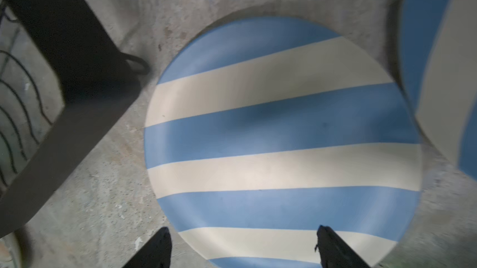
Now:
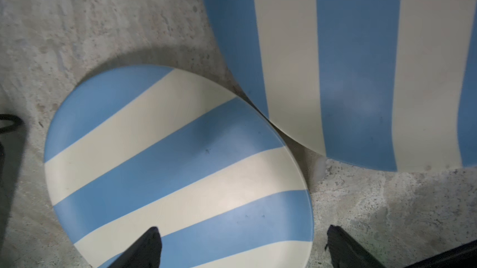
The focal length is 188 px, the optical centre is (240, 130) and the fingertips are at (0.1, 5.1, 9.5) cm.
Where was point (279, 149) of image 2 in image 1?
[410, 145]
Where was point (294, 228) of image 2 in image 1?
[381, 225]
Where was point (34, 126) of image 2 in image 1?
[153, 48]
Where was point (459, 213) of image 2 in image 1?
out of view
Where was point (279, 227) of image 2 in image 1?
[362, 219]
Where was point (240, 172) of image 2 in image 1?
[350, 155]
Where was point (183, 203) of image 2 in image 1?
[272, 166]
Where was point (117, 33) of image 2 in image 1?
out of view
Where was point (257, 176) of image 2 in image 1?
[367, 164]
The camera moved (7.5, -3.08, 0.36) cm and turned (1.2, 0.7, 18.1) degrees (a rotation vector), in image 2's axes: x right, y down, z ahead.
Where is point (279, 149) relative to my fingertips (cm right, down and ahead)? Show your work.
Same point in image 1: (410, 145)
Lens distortion: small
With the camera's turn undone = (410, 145) rotated by (-1.2, -0.7, -18.1) degrees = (403, 96)
Disparity in x = 403 - 279 = 124 px
Pixels from centre = 403 - 240 = 163 px
Depth = (focal length * move right - pixels from centre * move ahead) / disparity = (188 * 7.5 - 163 * 0.36) / 124 = (1410 - 58.68) / 124 = 1351.32 / 124 = 10.9 cm
Right of the camera = (x - centre x) * depth / focal length = (279 - 240) * 10.9 / 188 = 2.3 cm
Down from the camera = (y - centre y) * depth / focal length = (149 - 130) * 10.9 / 188 = 1.1 cm
Offset = (right, down, depth) - fingertips = (2.3, 1.1, 10.9) - (0.1, 5.1, 9.5) = (2.2, -4.0, 1.4) cm
Between the fingers? no
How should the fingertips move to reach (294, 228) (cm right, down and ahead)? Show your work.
Same point in image 1: (381, 225)
Lens distortion: small
With the camera's turn undone = (381, 225) rotated by (-1.2, -0.7, -18.1) degrees = (402, 181)
Disparity in x = 402 - 294 = 108 px
Pixels from centre = 402 - 240 = 162 px
Depth = (focal length * move right - pixels from centre * move ahead) / disparity = (188 * 7.5 - 162 * 0.36) / 108 = (1410 - 58.32) / 108 = 1351.68 / 108 = 12.5 cm
Right of the camera: about 3.6 cm
Down from the camera: about 6.1 cm
Offset = (right, down, depth) - fingertips = (3.6, 6.1, 12.5) - (0.1, 5.1, 9.5) = (3.5, 1.0, 3.0) cm
Between the fingers? no
